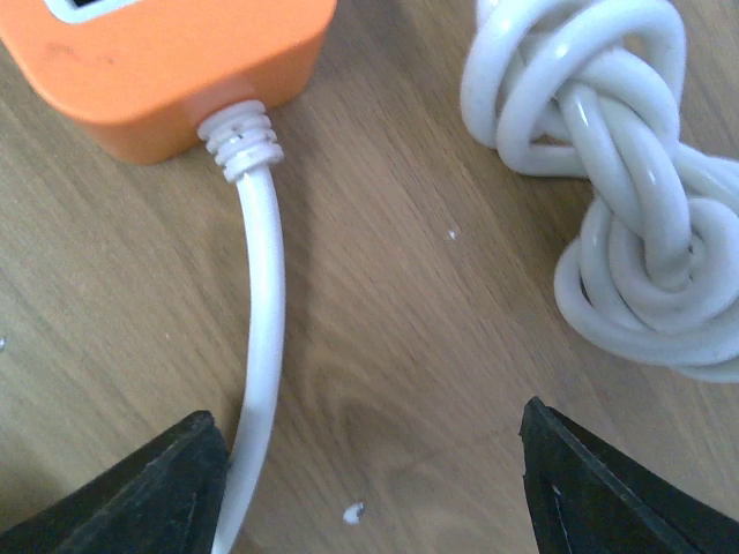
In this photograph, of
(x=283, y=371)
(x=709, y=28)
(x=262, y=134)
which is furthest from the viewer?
(x=709, y=28)

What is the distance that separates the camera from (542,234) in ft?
0.41

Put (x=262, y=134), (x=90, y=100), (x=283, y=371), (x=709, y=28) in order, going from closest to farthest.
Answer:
(x=90, y=100)
(x=262, y=134)
(x=283, y=371)
(x=709, y=28)

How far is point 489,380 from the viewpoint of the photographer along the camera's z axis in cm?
12.2

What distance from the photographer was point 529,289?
0.12 metres

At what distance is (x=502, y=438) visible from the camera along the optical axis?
0.410 ft

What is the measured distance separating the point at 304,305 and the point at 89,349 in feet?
0.15

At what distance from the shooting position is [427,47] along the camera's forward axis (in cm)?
11.1

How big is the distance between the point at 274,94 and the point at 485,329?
78 mm

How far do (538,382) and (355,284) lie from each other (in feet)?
0.20

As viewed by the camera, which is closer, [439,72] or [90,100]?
[90,100]

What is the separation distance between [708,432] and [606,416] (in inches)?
1.74

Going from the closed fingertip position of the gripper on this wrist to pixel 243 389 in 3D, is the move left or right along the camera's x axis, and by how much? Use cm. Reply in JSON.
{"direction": "left", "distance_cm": 3.0}

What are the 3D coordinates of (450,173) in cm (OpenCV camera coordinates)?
(2.0, -2.7, 11.5)

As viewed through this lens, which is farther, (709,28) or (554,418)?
(709,28)

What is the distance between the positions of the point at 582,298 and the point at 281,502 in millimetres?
89

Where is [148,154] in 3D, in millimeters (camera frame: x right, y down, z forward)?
(-43, -24, 86)

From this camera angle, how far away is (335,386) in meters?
0.11

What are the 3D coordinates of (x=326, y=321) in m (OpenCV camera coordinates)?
(-0.011, 0.010, 0.108)

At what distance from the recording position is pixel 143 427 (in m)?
0.10

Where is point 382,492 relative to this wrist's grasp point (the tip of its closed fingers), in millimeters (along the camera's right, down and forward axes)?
(2, 22, 20)

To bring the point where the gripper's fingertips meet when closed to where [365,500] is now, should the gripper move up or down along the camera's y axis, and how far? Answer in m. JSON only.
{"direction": "down", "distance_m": 0.023}

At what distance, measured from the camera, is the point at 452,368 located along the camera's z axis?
0.390 ft

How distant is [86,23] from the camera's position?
0.06 meters

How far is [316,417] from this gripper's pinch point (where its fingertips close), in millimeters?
19

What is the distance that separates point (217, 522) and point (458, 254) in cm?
8.3

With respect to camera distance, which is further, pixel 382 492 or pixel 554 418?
pixel 382 492
